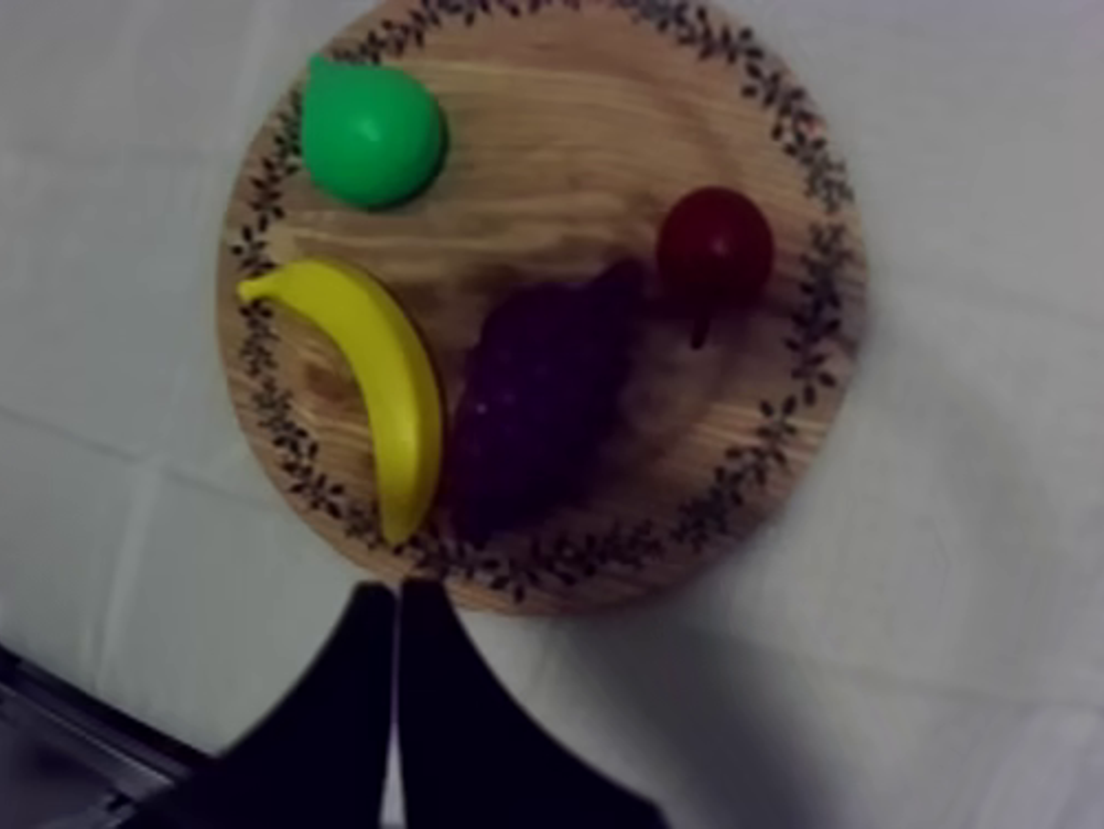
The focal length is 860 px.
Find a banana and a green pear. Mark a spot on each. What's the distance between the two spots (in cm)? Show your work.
Banana: pixel (364, 380), depth ≈ 36.6 cm
Green pear: pixel (373, 131), depth ≈ 35.1 cm
Gap in the image plane ≈ 10.6 cm
Depth gap = 36.6 - 35.1 = 1.5 cm
Straight-line distance = √(gap in the image plane² + depth gap²) = √(10.6² + 1.5²) = 10.7 cm
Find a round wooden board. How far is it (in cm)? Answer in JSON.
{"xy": [545, 131], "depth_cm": 37.7}
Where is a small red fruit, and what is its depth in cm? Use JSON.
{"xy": [717, 239], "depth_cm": 31.1}
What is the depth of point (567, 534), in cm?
36.4
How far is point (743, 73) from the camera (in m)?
0.34
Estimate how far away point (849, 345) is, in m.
0.32
